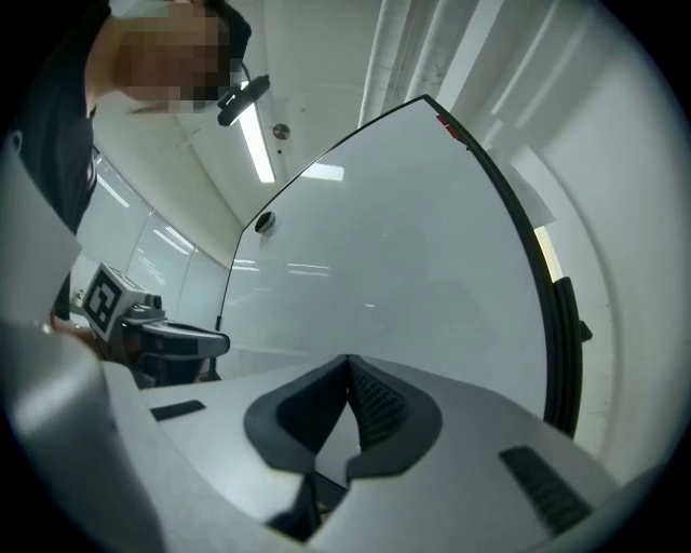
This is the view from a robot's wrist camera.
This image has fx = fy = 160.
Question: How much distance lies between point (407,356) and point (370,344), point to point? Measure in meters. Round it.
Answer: ~0.06 meters.

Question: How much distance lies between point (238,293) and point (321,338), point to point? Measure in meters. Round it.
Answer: ~0.60 meters.

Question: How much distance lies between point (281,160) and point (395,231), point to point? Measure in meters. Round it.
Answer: ~2.68 meters.

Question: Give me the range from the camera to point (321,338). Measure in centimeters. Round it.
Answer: ~28 centimeters.

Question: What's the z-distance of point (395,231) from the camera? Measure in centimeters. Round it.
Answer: ~25 centimeters.

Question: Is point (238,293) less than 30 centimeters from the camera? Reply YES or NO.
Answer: NO.

